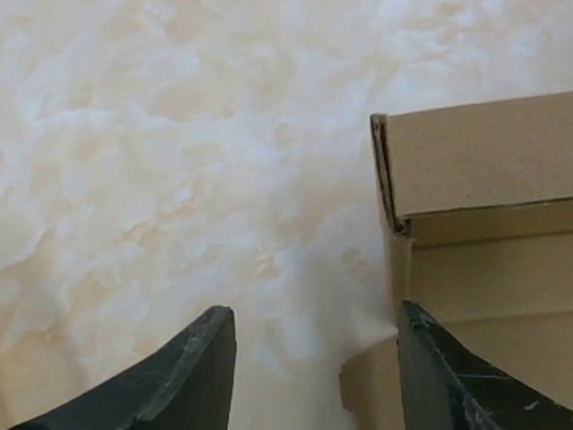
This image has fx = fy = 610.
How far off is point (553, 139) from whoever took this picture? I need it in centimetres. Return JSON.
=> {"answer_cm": 11.0}
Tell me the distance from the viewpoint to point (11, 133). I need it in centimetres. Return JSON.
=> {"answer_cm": 23.7}
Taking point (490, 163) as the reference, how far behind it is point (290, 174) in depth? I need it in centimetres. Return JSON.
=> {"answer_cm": 10.1}
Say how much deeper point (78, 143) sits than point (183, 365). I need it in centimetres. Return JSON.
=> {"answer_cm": 12.8}
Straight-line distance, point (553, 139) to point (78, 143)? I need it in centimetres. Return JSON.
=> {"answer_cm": 17.5}
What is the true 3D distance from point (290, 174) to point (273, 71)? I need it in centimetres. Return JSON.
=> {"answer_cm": 4.2}
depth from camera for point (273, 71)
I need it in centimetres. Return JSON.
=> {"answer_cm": 22.7}
